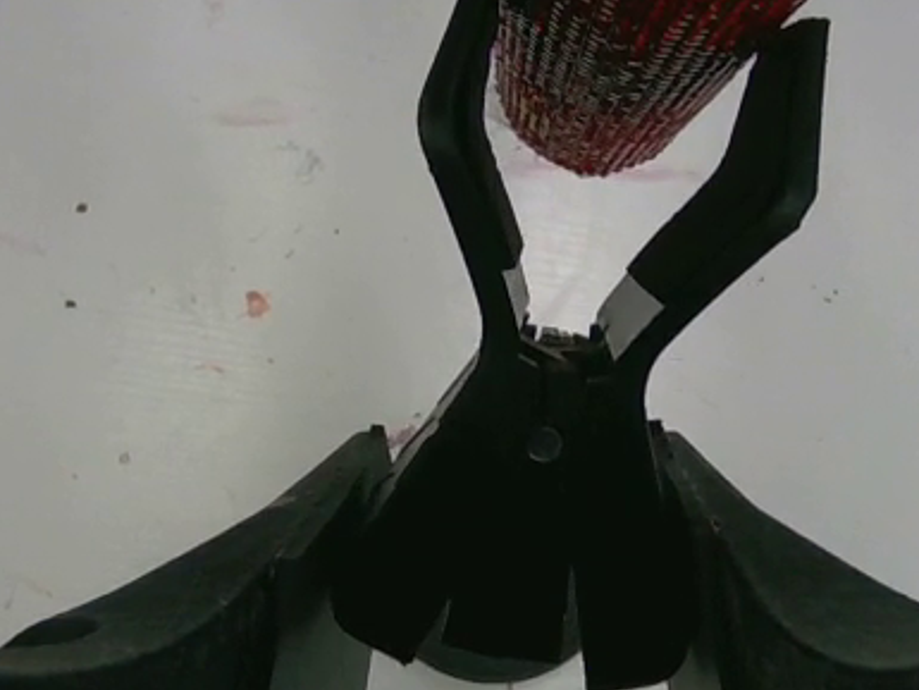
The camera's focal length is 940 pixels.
**Question:** Tell me the gap between the fingertips and the black clip at <531, 495>. Answer in meters. Digits only.
**Answer:** 0.031

